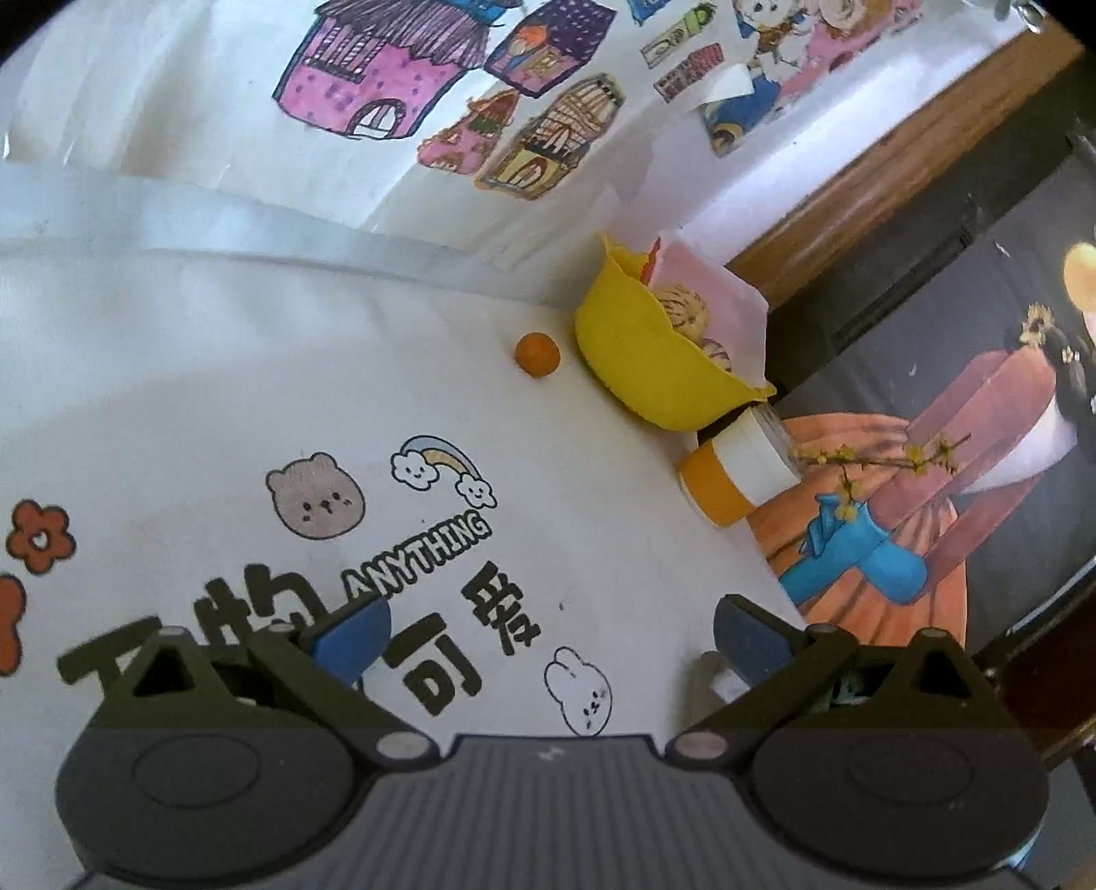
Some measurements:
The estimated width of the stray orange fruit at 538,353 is 33 millimetres.
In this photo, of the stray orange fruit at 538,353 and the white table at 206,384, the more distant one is the stray orange fruit.
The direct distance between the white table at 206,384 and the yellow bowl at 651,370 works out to 326 millimetres.
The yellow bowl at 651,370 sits 398 millimetres from the camera.
